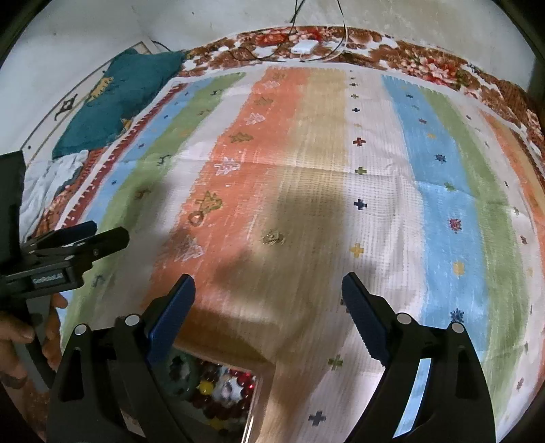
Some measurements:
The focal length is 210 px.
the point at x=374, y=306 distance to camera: 8 centimetres.
